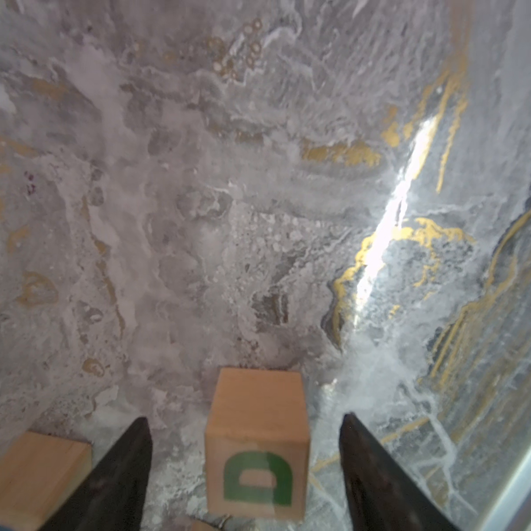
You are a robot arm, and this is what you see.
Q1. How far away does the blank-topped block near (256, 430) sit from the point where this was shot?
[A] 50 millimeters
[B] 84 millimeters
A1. [B]

